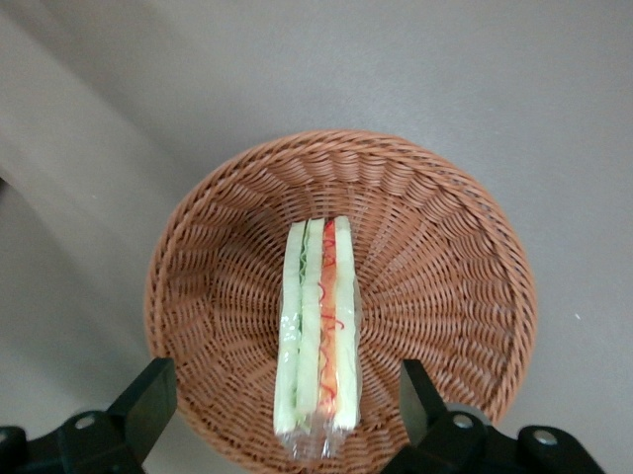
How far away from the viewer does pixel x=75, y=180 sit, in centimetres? 32.8 centimetres, roughly.
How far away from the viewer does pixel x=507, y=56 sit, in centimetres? 29.0 centimetres, roughly.
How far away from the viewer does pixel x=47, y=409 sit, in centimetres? 37.9 centimetres, roughly.
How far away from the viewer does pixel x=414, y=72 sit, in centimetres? 29.5 centimetres, roughly.
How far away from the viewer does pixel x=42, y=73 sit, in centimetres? 31.0 centimetres, roughly.
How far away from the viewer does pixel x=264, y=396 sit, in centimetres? 34.5 centimetres, roughly.
